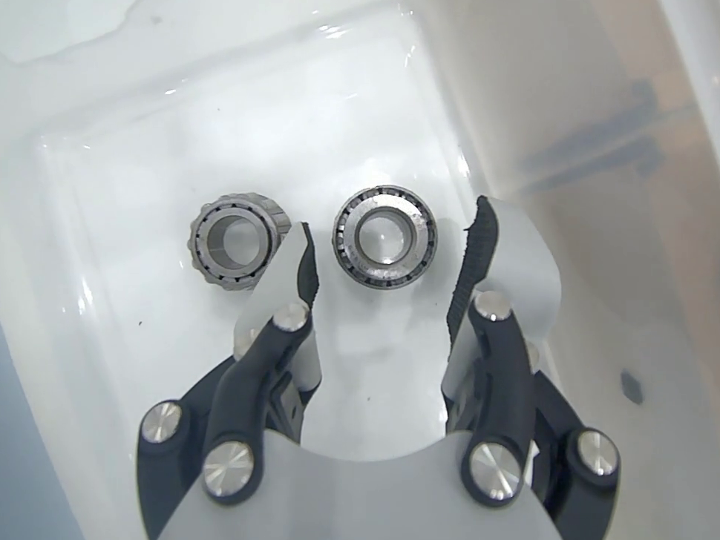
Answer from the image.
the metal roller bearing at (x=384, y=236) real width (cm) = 4
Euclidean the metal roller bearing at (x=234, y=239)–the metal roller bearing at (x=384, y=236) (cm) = 6
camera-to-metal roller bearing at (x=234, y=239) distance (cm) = 14
